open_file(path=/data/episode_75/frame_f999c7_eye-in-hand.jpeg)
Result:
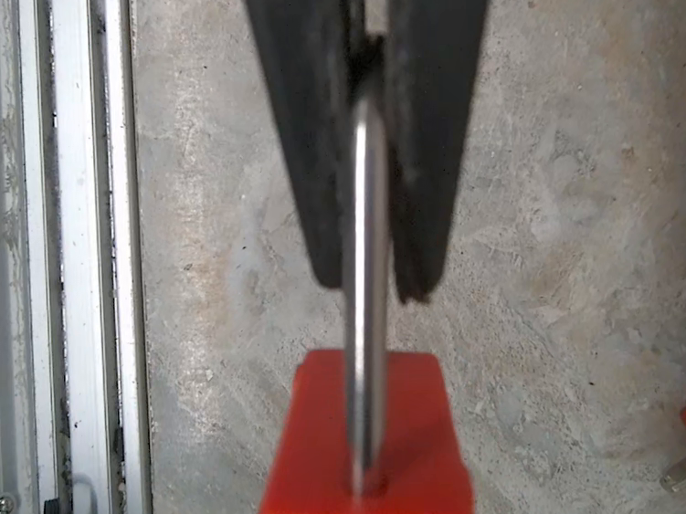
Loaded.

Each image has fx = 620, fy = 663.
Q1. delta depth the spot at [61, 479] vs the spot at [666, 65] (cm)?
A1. 5cm.

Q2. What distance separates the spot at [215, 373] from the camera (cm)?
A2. 34cm.

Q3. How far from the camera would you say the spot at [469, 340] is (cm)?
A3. 33cm.

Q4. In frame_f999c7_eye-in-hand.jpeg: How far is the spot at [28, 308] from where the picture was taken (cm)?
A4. 34cm.

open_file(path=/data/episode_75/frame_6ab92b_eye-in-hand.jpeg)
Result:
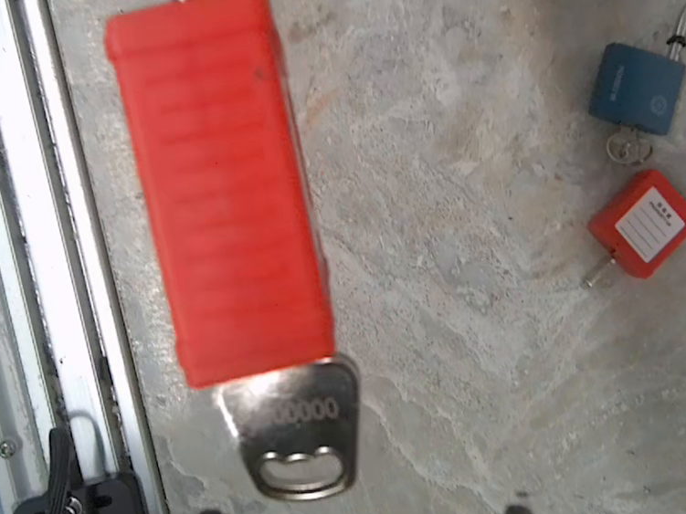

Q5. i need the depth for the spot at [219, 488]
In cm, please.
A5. 38cm.

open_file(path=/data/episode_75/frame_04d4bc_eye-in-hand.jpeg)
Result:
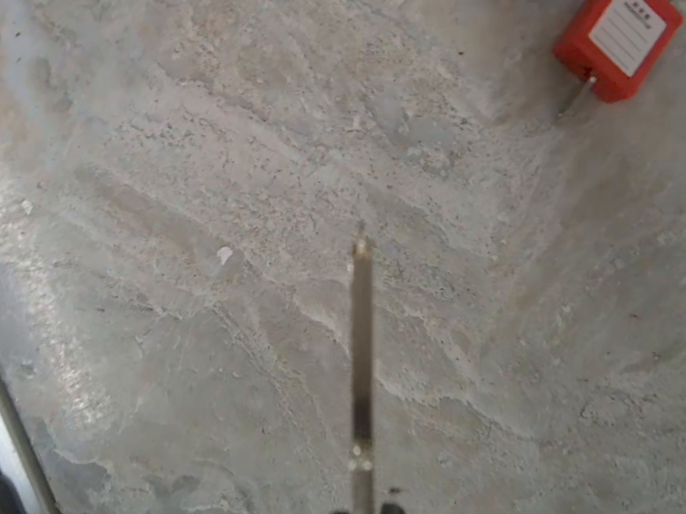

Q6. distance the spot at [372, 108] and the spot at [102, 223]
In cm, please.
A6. 13cm.

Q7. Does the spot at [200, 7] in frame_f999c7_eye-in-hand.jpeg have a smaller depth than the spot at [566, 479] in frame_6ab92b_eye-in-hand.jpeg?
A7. Yes.

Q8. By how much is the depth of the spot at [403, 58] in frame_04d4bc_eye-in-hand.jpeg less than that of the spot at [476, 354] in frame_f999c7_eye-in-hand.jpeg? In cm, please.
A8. 5cm.

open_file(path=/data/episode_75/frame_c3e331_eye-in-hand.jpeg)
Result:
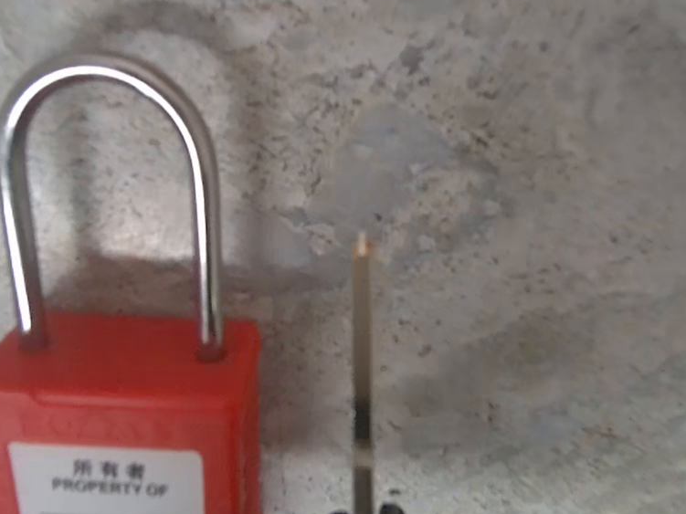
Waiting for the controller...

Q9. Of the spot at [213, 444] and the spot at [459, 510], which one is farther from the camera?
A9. The spot at [459, 510].

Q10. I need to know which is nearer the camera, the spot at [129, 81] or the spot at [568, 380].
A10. The spot at [129, 81].

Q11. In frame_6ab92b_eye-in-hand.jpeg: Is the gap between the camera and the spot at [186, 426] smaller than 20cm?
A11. No.

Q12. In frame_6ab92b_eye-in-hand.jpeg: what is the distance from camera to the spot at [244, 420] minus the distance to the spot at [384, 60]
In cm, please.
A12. -26cm.

